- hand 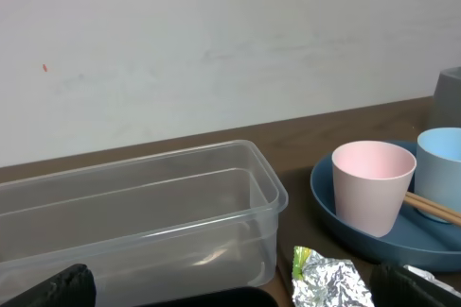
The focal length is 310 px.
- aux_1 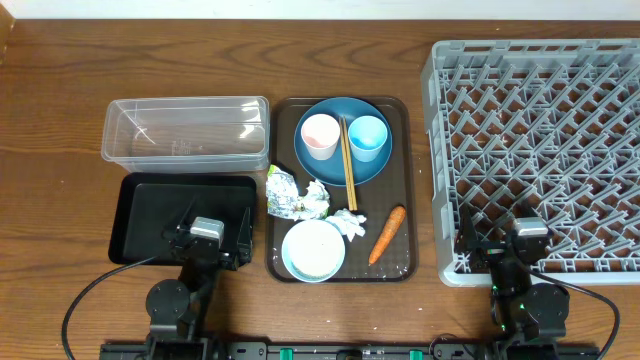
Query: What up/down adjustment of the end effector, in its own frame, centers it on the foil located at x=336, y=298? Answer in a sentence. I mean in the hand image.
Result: The up/down offset of the foil located at x=336, y=298 from the tool axis, in the gripper frame, is 123 millimeters down.
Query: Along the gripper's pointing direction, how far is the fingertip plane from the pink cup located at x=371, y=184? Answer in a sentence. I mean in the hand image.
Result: Along the gripper's pointing direction, the pink cup located at x=371, y=184 lies ahead of the fingertips by 167 millimeters.
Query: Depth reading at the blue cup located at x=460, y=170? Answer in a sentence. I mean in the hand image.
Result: Measured from the camera, the blue cup located at x=460, y=170 is 279 millimeters away.
